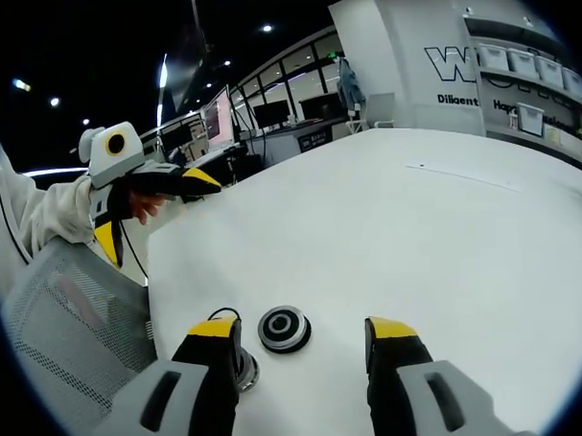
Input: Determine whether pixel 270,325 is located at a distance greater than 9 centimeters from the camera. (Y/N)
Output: Y
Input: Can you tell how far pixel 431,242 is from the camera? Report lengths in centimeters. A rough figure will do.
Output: 20 centimeters
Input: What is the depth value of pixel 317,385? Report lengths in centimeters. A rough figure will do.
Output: 11 centimeters
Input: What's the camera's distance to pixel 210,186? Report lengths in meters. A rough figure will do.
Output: 0.21 meters
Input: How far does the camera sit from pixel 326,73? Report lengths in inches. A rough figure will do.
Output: 115 inches
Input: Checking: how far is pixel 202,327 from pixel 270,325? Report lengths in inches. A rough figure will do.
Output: 3 inches
